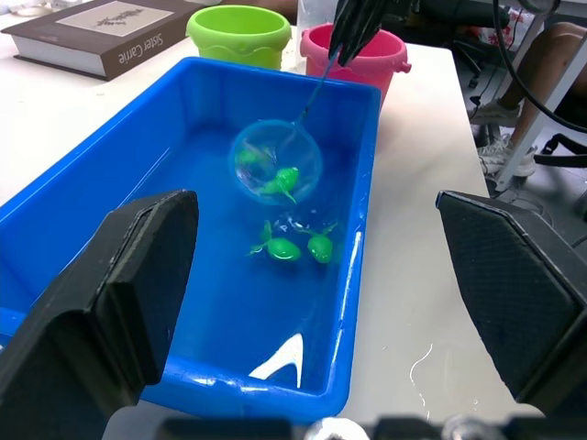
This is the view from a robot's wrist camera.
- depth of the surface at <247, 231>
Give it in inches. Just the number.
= 10.3
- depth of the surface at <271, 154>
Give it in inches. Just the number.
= 12.0
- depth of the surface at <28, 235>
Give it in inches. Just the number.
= 7.7
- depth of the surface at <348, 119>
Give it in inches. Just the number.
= 12.7
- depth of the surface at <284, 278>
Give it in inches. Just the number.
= 9.4
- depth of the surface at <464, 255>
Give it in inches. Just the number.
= 3.4
